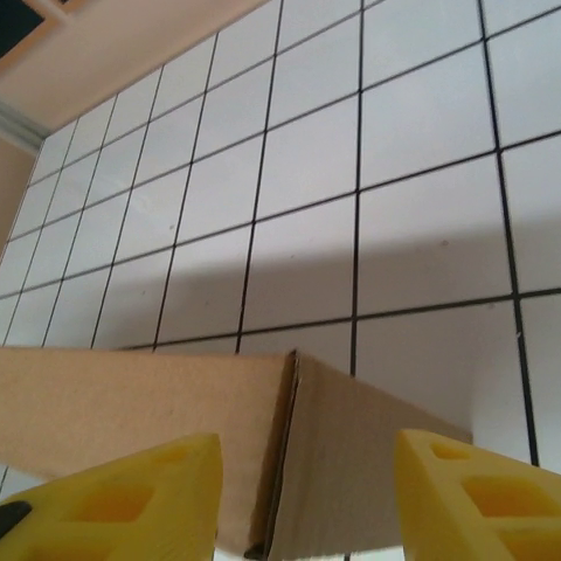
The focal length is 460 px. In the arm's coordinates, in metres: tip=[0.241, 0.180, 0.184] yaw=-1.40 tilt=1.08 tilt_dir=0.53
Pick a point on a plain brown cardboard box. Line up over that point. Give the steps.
Plain brown cardboard box: at (306, 433)
Spot straight below the gripper: (511, 499)
Error right in the picture: about -0.015 m
Error up in the picture: about 0.010 m
Picture right, in the arm's axes = (cos(yaw), sin(yaw)) = (cos(-1.40), sin(-1.40)) = (0.170, -0.985)
Picture up, in the arm's axes = (-sin(yaw), cos(yaw)) = (0.985, 0.170)
Move = error right * picture right + error up * picture up = -0.015 * (0.170, -0.985) + 0.010 * (0.985, 0.170) = (0.007, 0.016) m
New position = tip + move = (0.241, 0.180) + (0.007, 0.016) = (0.248, 0.196) m
Length of the move = sqrt(0.007^2 + 0.016^2) = 0.017 m
Lined up before the move (within 0.02 m)? 0.017 < 0.02, so yes
